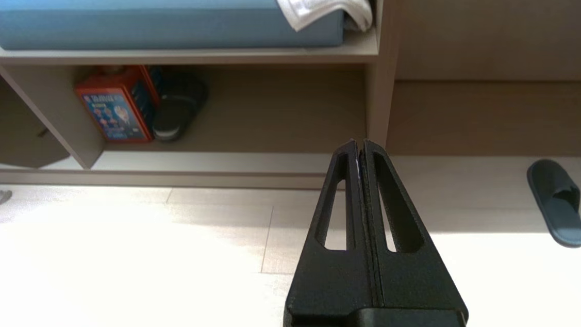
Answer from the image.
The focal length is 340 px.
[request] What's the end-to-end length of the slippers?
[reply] 10.5 inches.
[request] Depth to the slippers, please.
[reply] 35.1 inches.
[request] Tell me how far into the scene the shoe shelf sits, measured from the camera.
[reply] 37.3 inches.
